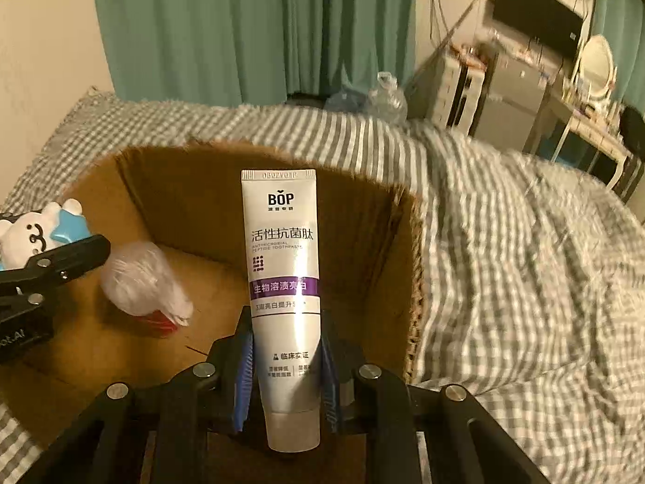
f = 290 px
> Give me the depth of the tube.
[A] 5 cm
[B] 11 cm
B
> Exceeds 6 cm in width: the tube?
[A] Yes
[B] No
B
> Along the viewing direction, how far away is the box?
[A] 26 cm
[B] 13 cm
A
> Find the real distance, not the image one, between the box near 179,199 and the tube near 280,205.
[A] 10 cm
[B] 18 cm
B
